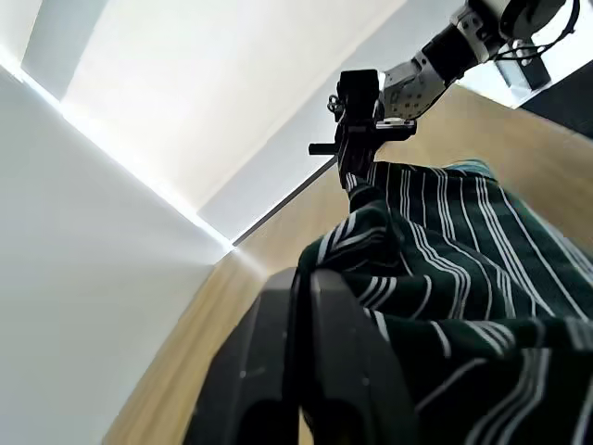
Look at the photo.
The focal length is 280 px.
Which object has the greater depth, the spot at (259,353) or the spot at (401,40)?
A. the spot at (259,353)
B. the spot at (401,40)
B
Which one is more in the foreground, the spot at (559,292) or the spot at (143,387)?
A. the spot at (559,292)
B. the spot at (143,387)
A
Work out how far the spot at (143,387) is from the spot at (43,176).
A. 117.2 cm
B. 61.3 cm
B
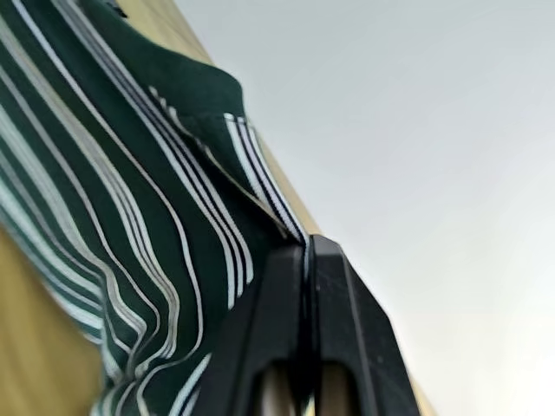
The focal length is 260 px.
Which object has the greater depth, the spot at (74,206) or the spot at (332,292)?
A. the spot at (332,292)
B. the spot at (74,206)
B
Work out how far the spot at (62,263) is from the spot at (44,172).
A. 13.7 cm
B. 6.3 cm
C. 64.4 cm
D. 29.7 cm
B
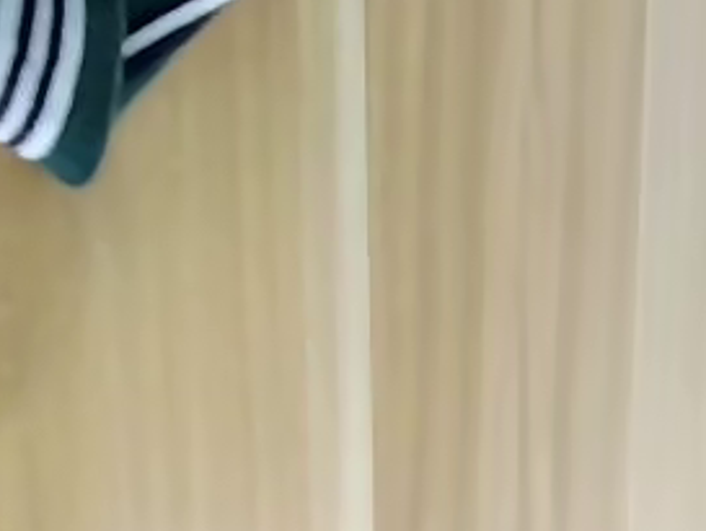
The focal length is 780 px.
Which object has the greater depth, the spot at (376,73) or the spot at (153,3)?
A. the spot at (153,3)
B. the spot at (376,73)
B
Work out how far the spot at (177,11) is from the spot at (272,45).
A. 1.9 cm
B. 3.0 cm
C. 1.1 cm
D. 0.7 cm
B
